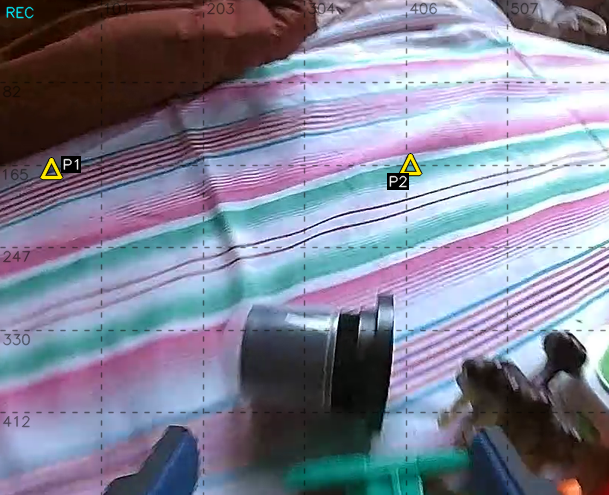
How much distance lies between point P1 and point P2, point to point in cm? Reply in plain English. From point P1 to point P2 it is 24.0 cm.
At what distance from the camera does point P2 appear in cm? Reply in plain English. From the look of it, point P2 is 29.5 cm from the camera.
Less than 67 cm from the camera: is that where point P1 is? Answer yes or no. Yes.
